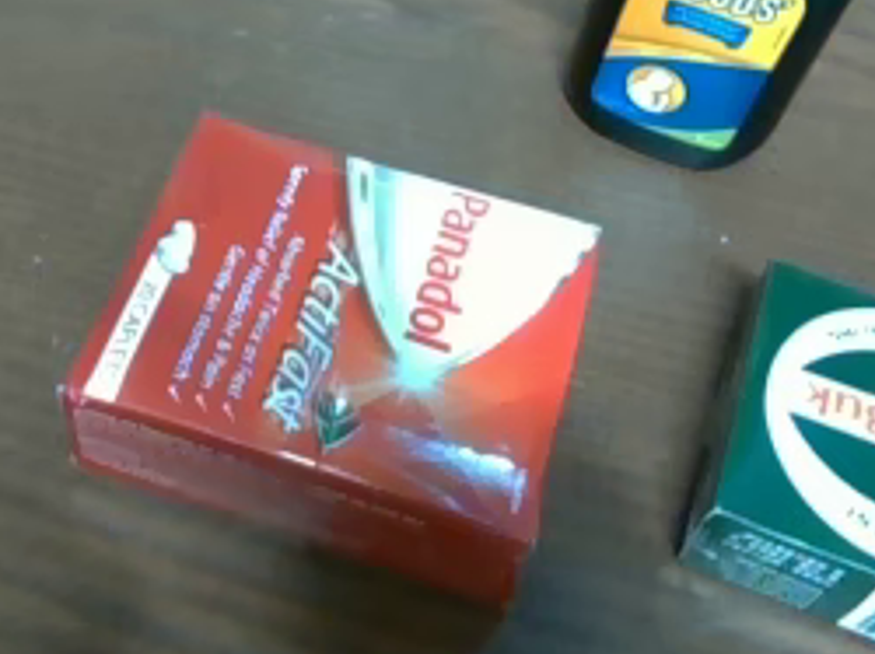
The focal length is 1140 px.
To fit around the red box at (320, 372), the fingers should spread 8.3 centimeters.
Looking through the camera, the red box at (320, 372) is about 20.4 centimeters away.
